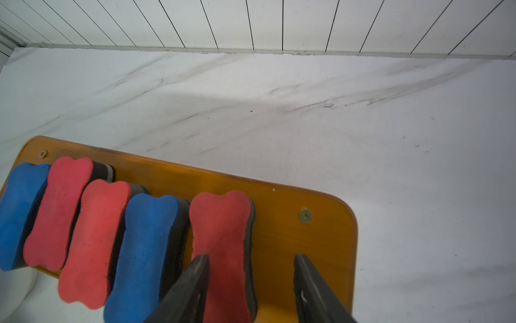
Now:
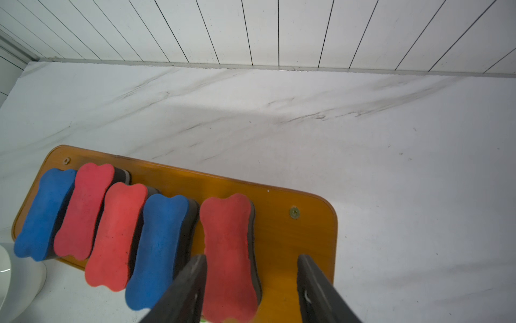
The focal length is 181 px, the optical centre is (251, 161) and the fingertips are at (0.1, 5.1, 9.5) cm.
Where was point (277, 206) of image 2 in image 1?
[284, 208]
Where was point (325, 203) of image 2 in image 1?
[343, 205]
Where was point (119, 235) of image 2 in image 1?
[97, 243]
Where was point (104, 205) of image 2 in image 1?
[81, 206]
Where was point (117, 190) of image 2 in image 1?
[95, 188]
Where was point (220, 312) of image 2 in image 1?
out of view
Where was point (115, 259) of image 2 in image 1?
[92, 271]
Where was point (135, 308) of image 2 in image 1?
out of view
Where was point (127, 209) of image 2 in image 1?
[106, 211]
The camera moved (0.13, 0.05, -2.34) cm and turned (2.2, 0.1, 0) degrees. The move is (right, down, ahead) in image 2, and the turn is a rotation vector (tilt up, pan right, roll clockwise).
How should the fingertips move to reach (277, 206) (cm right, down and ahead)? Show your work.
Same point in image 1: (284, 208)
Lens distortion: small
With the camera's turn undone = (284, 208) rotated by (-2.2, -0.1, 0) degrees = (284, 215)
Disparity in y = 215 - 206 = 9 px, too small to triangulate
Depth by eye ≈ 14.2 cm
Right of the camera ≈ 2.1 cm
Down from the camera ≈ 3.3 cm
From the fingertips = (right, down, depth) - fingertips = (2.1, 3.3, 14.2) - (0.1, 5.1, 9.5) = (2.0, -1.8, 4.7) cm
Would closing now pinch that exact spot? no
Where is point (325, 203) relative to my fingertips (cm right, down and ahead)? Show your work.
Same point in image 1: (343, 205)
Lens distortion: small
With the camera's turn undone = (343, 205) rotated by (-2.2, -0.1, 0) degrees = (344, 212)
Disparity in x = 344 - 325 = 19 px
Pixels from centre = 344 - 251 = 93 px
Depth = (focal length × move right - pixels from centre × move ahead) / disparity = (181 × 0.13 - 93 × (-2.34)) / 19 = (23.53 - (-217.62)) / 19 = 241.15 / 19 = 12.7 cm
Right of the camera ≈ 5.2 cm
Down from the camera ≈ 2.7 cm
From the fingertips = (right, down, depth) - fingertips = (5.2, 2.7, 12.7) - (0.1, 5.1, 9.5) = (5.1, -2.4, 3.2) cm
Would closing now pinch that exact spot? no
